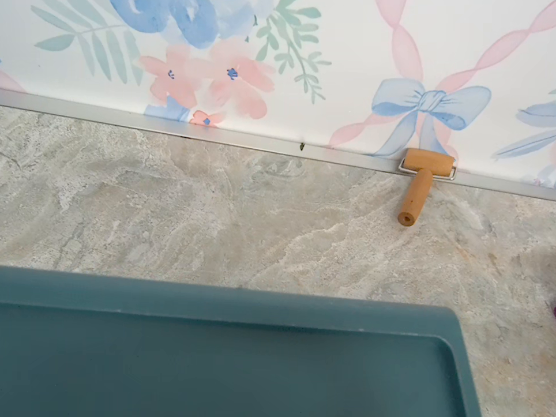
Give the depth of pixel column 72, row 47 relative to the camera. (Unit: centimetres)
The distance between the lens and pixel column 72, row 47 is 41.1 centimetres.

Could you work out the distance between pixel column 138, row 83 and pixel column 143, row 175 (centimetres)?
Pixel column 138, row 83 and pixel column 143, row 175 sit about 10.4 centimetres from each other.

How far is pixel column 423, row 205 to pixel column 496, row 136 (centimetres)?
The vector from pixel column 423, row 205 to pixel column 496, row 136 has a length of 14.3 centimetres.

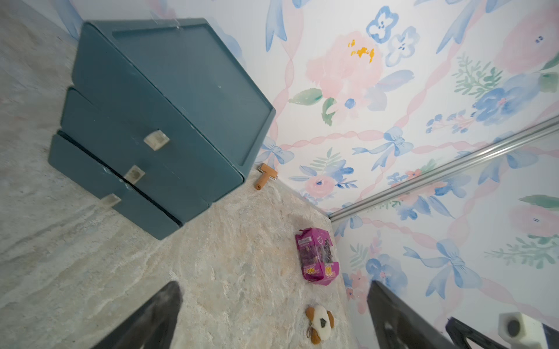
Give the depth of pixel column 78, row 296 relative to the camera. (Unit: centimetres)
The distance between the lens and pixel column 78, row 296 is 24.1 centimetres.

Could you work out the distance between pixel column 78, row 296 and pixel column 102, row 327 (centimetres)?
Pixel column 78, row 296 and pixel column 102, row 327 sit about 4.7 centimetres from each other.

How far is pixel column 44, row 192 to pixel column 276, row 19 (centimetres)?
The vector from pixel column 44, row 192 to pixel column 276, row 19 has a length of 46.1 centimetres.

